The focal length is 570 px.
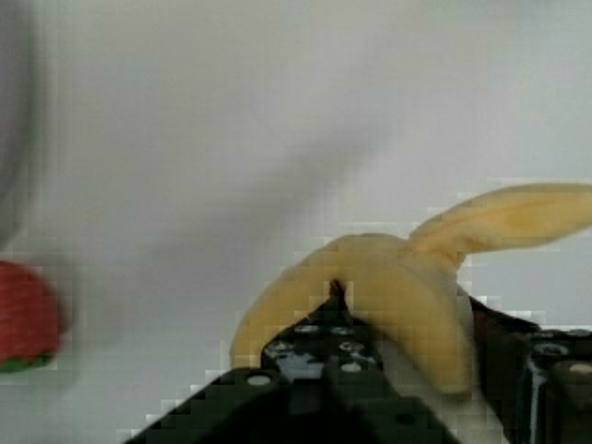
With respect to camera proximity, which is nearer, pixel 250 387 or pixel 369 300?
pixel 250 387

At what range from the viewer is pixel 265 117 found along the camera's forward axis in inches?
11.32

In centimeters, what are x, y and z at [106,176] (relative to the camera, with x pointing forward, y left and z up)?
(29.2, 9.7, 2.3)

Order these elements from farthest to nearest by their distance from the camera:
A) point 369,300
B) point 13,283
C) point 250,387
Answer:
point 13,283 → point 369,300 → point 250,387

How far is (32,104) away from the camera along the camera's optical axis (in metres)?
0.291

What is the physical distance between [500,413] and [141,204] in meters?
0.208

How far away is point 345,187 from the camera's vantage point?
0.943 feet

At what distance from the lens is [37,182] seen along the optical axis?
0.963 feet

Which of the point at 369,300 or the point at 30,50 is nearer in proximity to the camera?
the point at 369,300

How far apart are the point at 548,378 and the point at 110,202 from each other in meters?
0.233

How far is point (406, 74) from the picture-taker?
0.282 m

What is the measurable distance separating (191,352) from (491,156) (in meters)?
0.178

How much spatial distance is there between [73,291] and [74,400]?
5.5 cm

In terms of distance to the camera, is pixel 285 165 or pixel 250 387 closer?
pixel 250 387

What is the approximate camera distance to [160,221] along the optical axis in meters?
0.292

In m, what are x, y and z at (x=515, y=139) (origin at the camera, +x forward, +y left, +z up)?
(0.281, -0.107, 0.040)

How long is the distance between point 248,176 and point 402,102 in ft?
0.279

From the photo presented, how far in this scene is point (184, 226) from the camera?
29.1cm

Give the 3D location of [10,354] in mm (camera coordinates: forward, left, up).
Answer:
(273, 136, -63)

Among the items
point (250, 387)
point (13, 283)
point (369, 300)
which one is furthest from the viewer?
point (13, 283)

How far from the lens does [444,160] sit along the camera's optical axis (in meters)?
0.283

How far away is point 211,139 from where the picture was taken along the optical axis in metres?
0.289

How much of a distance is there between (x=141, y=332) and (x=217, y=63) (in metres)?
0.141
